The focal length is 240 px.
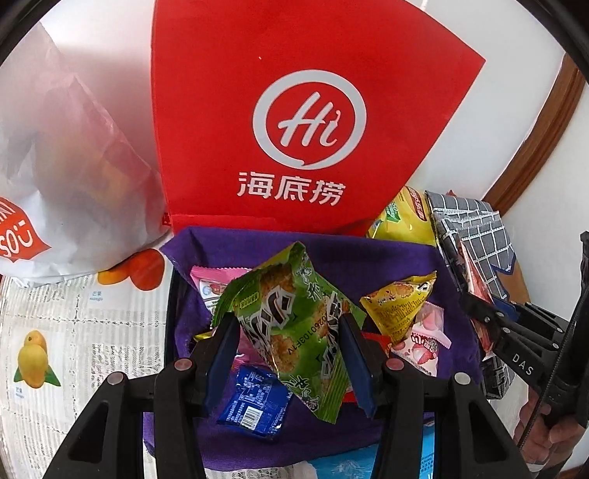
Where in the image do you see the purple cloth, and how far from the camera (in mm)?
(390, 267), 282 mm

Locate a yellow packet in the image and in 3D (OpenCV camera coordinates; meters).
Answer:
(397, 306), at (0.103, 0.065, 0.216)

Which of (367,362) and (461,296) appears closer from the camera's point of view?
(367,362)

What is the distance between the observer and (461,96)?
0.429 feet

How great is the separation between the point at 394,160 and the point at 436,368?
21.4 centimetres

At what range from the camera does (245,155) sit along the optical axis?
171mm

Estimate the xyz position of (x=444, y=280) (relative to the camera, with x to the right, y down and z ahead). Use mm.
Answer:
(201, 51, 272)

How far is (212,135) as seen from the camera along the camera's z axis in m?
0.151

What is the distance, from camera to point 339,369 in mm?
96

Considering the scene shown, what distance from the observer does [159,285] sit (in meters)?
0.207

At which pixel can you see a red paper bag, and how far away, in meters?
(292, 103), 0.142 meters

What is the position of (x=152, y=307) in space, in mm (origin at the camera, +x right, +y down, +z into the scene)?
(-135, 62, 191)

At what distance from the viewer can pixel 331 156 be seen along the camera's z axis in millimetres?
181

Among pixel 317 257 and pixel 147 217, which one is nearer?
pixel 147 217

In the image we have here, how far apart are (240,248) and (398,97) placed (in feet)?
0.644

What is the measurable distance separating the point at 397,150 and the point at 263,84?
4.74 inches

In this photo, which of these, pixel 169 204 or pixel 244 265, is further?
pixel 244 265

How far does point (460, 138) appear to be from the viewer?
0.315 metres

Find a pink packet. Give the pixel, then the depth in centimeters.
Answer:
(425, 341), 20.8 centimeters

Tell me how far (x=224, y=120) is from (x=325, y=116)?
0.070 meters

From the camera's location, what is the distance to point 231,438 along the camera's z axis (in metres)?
0.130

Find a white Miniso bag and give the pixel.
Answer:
(51,174)

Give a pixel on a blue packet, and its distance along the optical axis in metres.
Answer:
(253, 404), 0.145 metres
